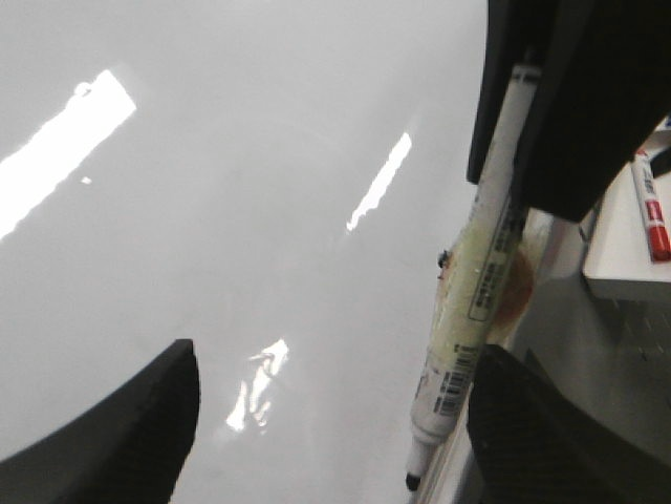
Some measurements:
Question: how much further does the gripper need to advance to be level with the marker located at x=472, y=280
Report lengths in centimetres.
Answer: 3.5 cm

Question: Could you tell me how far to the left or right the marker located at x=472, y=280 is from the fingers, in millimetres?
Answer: right by 40 mm

